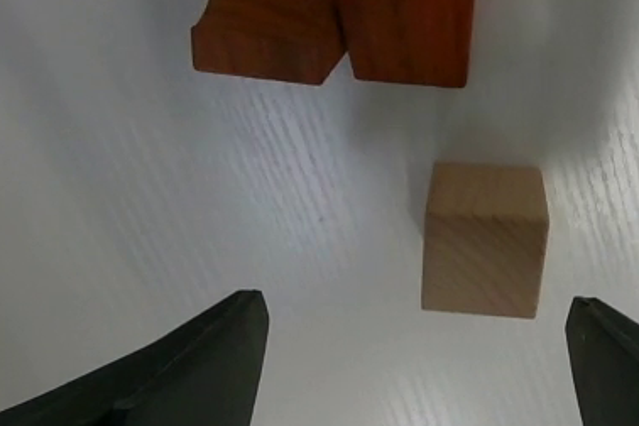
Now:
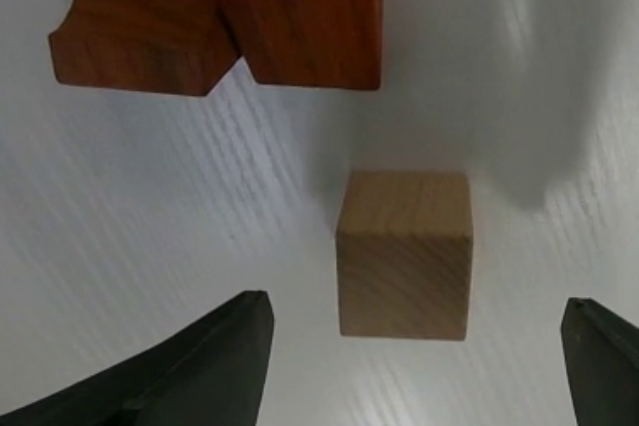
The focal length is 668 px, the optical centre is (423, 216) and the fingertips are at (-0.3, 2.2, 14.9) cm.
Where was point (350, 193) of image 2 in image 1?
[435, 182]
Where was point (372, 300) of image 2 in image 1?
[454, 276]
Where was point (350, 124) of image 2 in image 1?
[434, 120]
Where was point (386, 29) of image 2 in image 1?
[474, 32]
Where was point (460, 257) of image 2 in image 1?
[536, 239]
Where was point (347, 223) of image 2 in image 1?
[435, 206]
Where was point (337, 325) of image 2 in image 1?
[418, 299]
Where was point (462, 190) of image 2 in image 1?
[536, 181]
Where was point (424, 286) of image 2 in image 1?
[501, 265]
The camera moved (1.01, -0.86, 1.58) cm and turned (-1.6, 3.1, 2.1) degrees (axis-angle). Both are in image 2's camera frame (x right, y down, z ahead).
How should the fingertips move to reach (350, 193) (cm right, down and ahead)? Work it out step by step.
In image 1: (435, 182)
Lens distortion: small
With the camera's turn undone = (435, 182) rotated by (1.6, -3.1, -2.1) degrees = (397, 163)
Disparity in x = 397 - 350 = 47 px
Pixels from centre = 397 - 423 = -26 px
Depth = (focal length · move right - pixels from centre · move ahead) / disparity = (668 · 1.01 - (-26) · 1.58) / 47 = (674.68 - (-41.08)) / 47 = 715.76 / 47 = 15.2 cm
Right of the camera = (x - centre x) · depth / focal length = (350 - 423) · 15.2 / 668 = -1.7 cm
Down from the camera = (y - centre y) · depth / focal length = (193 - 216) · 15.2 / 668 = -0.5 cm
Offset = (right, down, depth) - fingertips = (-1.7, -0.5, 15.2) - (-0.3, 2.2, 14.9) = (-1.4, -2.7, 0.3) cm
Is that point where the fingertips would close? no
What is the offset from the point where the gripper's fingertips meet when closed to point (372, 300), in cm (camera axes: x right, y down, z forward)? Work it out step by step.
In image 1: (454, 276)
Lens distortion: small
With the camera's turn undone = (454, 276) rotated by (1.6, -3.1, -2.1) degrees = (420, 257)
Disparity in x = 420 - 372 = 48 px
Pixels from centre = 420 - 423 = -3 px
Depth = (focal length · move right - pixels from centre · move ahead) / disparity = (668 · 1.01 - (-3) · 1.58) / 48 = (674.68 - (-4.74)) / 48 = 679.42 / 48 = 14.2 cm
Right of the camera = (x - centre x) · depth / focal length = (372 - 423) · 14.2 / 668 = -1.1 cm
Down from the camera = (y - centre y) · depth / focal length = (300 - 216) · 14.2 / 668 = 1.8 cm
Offset = (right, down, depth) - fingertips = (-1.1, 1.8, 14.2) - (-0.3, 2.2, 14.9) = (-0.8, -0.4, -0.7) cm
Is that point where the fingertips would close? yes
